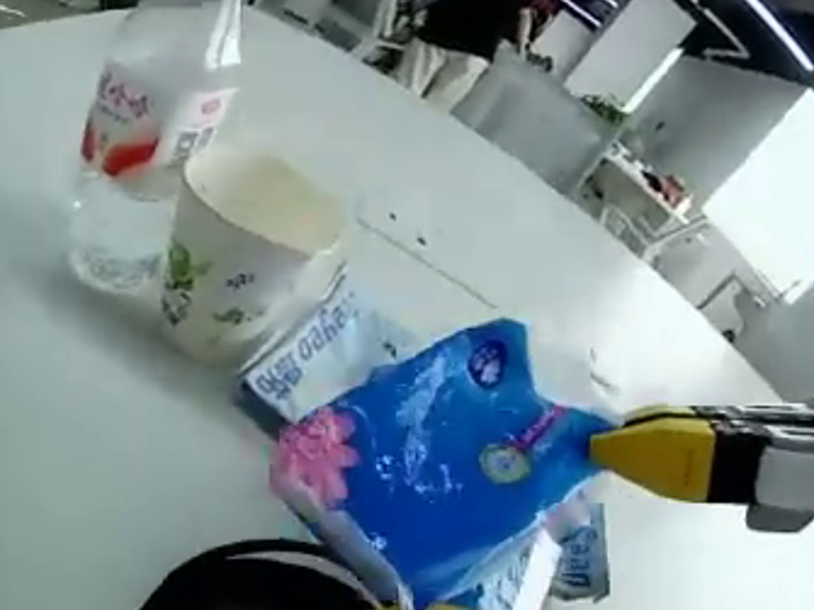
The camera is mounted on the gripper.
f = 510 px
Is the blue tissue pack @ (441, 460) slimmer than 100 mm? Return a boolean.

true

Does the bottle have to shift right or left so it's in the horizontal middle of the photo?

right

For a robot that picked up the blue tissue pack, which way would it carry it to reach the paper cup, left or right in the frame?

left

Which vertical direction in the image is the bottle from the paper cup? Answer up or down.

up

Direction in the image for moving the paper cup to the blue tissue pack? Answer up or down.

down

